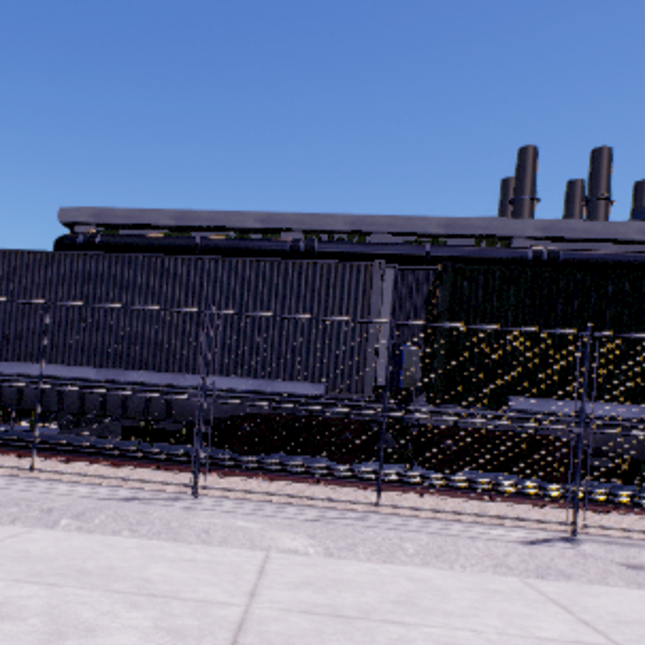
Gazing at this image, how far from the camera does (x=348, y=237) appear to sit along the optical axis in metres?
31.9

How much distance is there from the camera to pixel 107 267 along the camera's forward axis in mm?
13881

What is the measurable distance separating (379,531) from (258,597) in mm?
3946

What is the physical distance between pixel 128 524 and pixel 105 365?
8.57 meters

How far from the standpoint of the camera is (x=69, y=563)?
2.87 metres

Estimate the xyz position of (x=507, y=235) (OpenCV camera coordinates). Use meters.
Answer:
(7.62, -3.45, 30.79)

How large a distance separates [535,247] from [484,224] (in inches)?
92.7

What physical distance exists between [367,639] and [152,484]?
6.26 meters

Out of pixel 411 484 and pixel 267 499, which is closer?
pixel 267 499

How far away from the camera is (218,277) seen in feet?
44.8

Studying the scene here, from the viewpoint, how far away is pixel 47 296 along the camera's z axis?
1383cm

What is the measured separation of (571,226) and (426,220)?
5897 mm

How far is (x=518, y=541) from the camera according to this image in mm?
6495

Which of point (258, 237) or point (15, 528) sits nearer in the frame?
point (15, 528)

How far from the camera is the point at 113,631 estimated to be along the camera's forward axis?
1977 mm

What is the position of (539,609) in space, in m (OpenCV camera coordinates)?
(0.93, 1.26, 2.95)

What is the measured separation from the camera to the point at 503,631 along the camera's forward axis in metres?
2.52

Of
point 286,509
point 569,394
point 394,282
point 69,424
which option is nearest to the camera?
point 286,509

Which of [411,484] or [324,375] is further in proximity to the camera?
[324,375]

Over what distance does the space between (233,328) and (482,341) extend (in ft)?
15.5

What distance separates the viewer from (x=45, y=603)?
2.19 meters

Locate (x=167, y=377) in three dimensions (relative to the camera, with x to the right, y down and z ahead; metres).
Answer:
(-3.13, 1.14, 13.25)

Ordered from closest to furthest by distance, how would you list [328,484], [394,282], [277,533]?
1. [277,533]
2. [328,484]
3. [394,282]
